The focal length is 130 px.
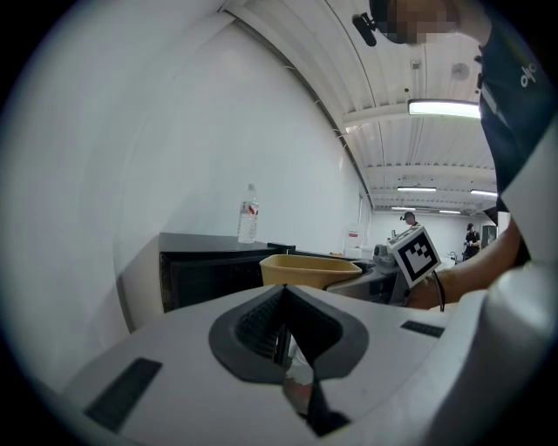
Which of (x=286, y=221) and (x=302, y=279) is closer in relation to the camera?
(x=302, y=279)

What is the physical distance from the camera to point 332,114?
146.4 cm

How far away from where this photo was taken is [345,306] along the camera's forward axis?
0.227ft

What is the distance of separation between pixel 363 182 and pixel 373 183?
0.435 metres

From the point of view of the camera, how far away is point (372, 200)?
4192 millimetres

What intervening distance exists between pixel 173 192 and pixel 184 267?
0.406 meters

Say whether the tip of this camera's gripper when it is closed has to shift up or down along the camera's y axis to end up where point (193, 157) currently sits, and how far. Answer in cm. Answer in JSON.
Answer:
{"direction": "up", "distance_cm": 34.4}

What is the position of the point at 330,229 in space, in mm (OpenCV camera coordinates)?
(678, 120, 1734)

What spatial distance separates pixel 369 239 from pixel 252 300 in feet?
18.215

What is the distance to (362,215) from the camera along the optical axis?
3.696 m

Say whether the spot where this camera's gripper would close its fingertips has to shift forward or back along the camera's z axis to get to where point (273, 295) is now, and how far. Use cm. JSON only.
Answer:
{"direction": "back", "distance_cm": 2.0}

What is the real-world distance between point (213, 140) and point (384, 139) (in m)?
2.805

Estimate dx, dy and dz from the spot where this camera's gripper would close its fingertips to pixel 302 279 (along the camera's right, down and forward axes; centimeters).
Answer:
(2.3, 3.0, 6.6)

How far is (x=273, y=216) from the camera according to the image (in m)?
0.923

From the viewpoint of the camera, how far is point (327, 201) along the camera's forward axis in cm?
162.5

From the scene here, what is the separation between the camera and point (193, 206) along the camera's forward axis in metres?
0.527

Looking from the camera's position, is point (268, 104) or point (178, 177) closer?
point (178, 177)

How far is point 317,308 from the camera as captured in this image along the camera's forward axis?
6.9 cm

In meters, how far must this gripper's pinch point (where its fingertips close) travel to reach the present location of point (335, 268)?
0.199

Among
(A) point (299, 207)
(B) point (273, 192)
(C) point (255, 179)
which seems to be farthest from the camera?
(A) point (299, 207)

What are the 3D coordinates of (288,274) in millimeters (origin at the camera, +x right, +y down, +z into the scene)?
(11, 78, 180)

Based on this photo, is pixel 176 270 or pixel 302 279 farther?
pixel 176 270

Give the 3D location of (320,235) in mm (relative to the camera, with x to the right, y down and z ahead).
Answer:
(478, 178, 1528)

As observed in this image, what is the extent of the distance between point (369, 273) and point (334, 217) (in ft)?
5.902

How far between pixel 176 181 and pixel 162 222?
18.1 cm

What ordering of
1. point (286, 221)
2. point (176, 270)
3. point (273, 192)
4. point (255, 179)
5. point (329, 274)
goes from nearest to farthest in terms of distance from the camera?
point (329, 274)
point (176, 270)
point (255, 179)
point (273, 192)
point (286, 221)

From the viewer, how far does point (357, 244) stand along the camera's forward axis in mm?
2211
